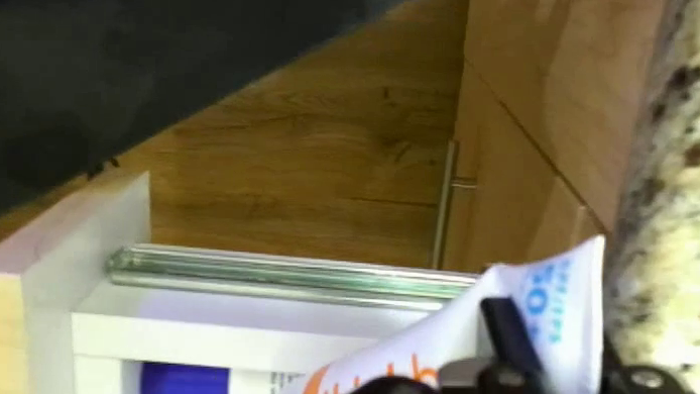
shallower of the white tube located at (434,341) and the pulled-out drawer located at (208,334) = the white tube
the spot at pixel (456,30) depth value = 99.7 centimeters
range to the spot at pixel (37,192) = 29.6 centimeters
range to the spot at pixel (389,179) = 106.3 centimeters
